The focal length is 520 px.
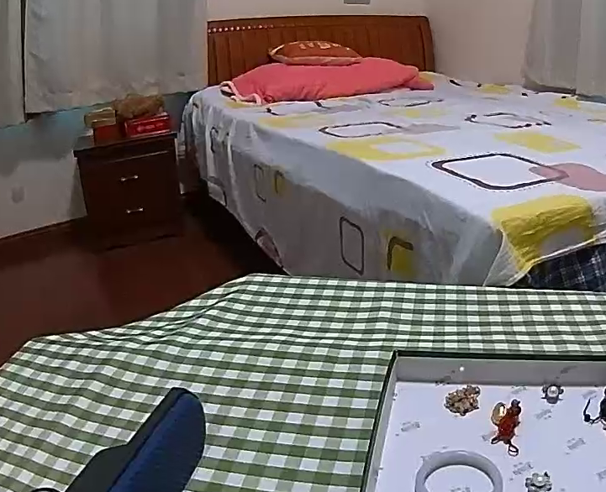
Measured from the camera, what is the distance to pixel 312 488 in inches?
15.56

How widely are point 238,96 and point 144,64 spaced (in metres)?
0.53

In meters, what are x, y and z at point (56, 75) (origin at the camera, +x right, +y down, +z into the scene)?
(-1.185, -0.771, 2.137)

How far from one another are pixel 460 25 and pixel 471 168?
2144mm

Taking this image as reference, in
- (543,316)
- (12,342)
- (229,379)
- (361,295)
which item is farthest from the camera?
(12,342)

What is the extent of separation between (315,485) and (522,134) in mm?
1197

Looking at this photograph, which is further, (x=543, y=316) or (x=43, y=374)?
(x=543, y=316)

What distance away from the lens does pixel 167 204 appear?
7.606 ft

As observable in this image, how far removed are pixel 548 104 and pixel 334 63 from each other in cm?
101.5

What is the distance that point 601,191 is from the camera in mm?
836

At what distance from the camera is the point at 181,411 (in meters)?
0.11

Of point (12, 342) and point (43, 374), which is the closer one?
point (43, 374)

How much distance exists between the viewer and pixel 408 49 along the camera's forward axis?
2926mm

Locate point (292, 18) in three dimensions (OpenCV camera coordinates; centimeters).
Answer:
(-10.2, -121.4, 261.4)

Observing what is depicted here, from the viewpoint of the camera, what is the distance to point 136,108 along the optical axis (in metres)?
2.25

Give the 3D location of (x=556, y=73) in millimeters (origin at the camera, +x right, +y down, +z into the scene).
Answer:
(1122, -802, 2061)

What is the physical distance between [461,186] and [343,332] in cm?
38.4

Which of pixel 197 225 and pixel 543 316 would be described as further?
pixel 197 225

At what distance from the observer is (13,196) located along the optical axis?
2347 millimetres

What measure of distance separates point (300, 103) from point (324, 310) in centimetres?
152.2

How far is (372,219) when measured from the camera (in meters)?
1.02

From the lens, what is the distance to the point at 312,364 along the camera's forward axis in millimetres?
556

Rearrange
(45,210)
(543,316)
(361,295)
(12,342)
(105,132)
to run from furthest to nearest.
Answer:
(45,210)
(105,132)
(12,342)
(361,295)
(543,316)
